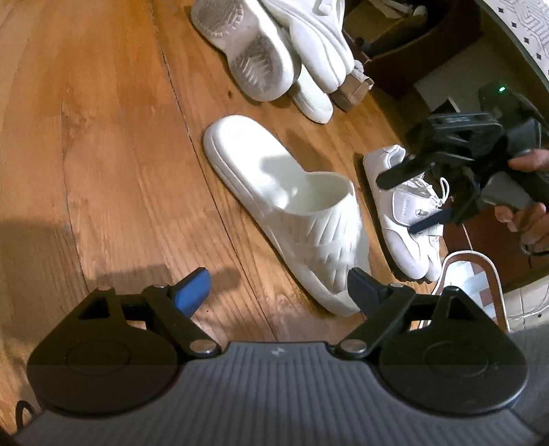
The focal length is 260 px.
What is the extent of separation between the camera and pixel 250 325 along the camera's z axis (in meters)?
0.217

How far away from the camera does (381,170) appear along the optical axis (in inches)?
16.47

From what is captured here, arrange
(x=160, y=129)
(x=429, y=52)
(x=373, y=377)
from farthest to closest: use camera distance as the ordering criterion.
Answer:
(x=429, y=52)
(x=160, y=129)
(x=373, y=377)

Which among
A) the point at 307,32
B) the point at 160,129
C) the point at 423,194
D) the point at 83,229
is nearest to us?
the point at 83,229

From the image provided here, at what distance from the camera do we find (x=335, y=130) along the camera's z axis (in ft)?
1.560

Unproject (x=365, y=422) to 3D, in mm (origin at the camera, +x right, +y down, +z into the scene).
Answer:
(17, 40, 35)

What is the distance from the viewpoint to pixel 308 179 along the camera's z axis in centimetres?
29.2

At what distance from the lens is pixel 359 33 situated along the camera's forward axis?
2.539 ft

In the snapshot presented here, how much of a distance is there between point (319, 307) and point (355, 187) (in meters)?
0.243

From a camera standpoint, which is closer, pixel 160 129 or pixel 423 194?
pixel 160 129

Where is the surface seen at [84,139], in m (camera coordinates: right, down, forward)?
(-0.176, -0.071, 0.176)

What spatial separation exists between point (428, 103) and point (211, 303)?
1.297 m

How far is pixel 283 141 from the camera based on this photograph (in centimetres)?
35.4

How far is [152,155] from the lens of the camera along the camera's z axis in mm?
219

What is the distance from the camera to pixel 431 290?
1.745 ft

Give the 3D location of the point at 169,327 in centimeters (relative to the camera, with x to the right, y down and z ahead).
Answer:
(-3.3, 3.3, 6.8)

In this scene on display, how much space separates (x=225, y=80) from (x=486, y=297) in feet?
3.067

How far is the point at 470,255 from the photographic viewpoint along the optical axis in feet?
2.036

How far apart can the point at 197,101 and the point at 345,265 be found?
25.5 cm

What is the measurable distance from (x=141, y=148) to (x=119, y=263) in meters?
0.112

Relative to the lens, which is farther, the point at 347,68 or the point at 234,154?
the point at 347,68

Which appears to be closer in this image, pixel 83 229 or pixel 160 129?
pixel 83 229

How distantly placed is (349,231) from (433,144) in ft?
0.378
